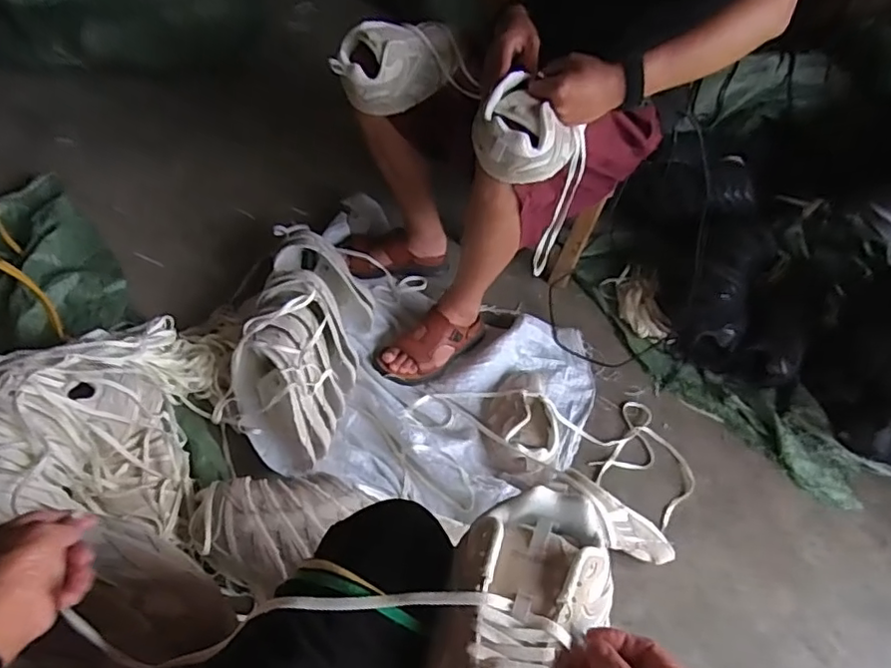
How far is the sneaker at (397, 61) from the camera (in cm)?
105.5
